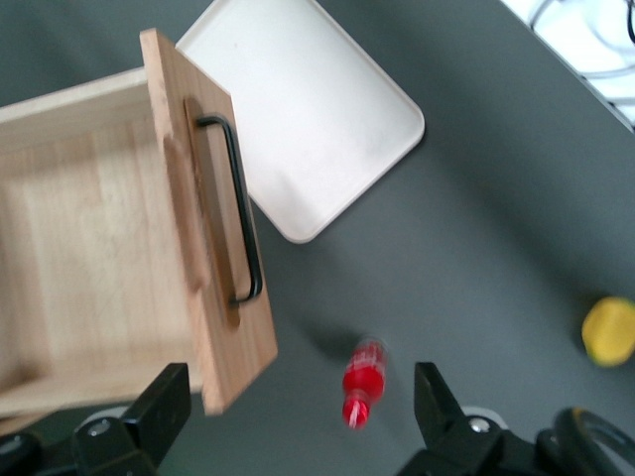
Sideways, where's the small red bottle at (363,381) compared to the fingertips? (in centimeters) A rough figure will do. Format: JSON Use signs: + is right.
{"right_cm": 6}
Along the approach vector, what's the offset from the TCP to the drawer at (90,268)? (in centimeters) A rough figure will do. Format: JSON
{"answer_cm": 27}
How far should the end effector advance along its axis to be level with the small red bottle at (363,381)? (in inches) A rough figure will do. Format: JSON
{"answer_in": 11}
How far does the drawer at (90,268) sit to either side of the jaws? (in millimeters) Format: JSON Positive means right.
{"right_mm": -253}
